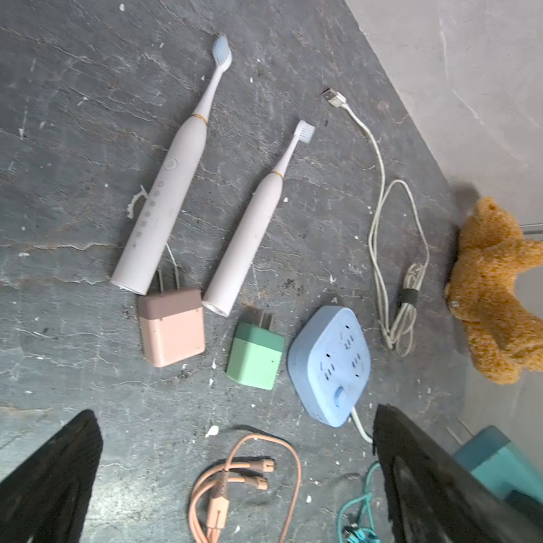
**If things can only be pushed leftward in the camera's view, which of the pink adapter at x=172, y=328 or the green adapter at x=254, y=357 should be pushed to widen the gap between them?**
the pink adapter

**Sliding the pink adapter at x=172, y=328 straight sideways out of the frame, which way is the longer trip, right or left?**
right

